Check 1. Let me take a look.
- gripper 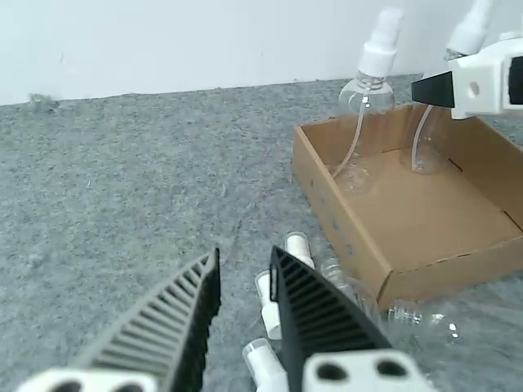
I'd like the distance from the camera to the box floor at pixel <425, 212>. 12.3 inches.
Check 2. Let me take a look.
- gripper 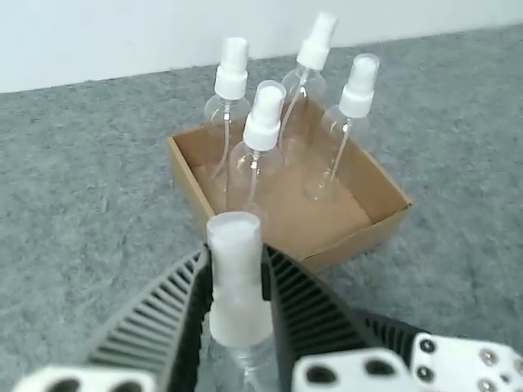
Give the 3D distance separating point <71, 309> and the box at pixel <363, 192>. 10.3 inches.
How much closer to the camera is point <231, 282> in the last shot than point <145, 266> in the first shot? 5.6 inches.
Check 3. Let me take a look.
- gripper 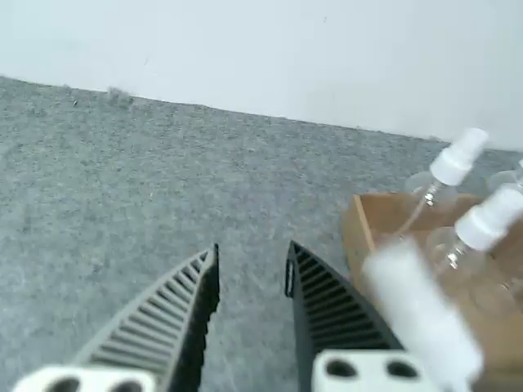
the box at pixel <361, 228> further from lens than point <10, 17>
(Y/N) N.
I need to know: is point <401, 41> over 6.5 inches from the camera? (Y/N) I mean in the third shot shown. Y.
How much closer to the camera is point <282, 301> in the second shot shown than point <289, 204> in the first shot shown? 8.4 inches.
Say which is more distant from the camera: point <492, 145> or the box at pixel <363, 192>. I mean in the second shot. Point <492, 145>.
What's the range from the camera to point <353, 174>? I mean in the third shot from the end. 13.2 inches.
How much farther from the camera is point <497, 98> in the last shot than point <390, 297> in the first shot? 8.3 inches.
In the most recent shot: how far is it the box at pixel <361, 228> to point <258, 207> 4.3 inches.
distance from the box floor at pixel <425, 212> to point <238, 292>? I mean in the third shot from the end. 6.8 inches.
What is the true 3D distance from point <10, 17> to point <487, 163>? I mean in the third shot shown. 23.6 inches.
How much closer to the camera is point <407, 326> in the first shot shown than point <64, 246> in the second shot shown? 3.2 inches.
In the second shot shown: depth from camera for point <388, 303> 11.8 inches.
